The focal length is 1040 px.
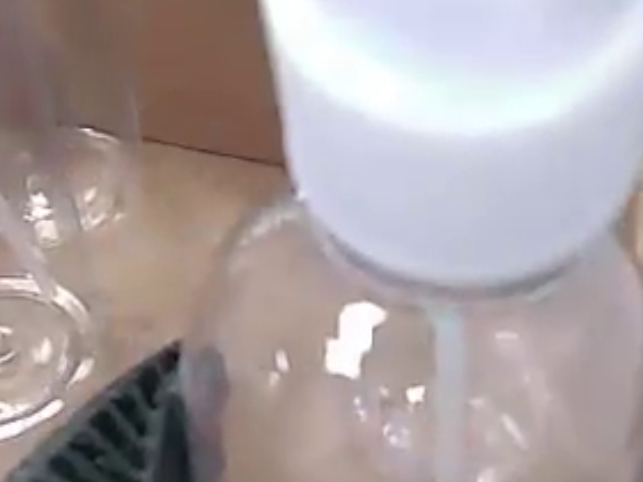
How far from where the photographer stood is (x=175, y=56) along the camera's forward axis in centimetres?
21.4

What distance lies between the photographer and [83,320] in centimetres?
19.9

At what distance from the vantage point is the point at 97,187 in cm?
22.0

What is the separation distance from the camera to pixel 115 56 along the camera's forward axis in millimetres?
209

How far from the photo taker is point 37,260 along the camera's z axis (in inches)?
8.08

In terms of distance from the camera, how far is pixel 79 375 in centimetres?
19.1

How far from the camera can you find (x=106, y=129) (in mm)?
218

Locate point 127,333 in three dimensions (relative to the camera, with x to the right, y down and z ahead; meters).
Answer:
(-0.036, 0.017, 0.198)

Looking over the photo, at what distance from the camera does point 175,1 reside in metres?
0.204

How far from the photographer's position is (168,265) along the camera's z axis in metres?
0.209
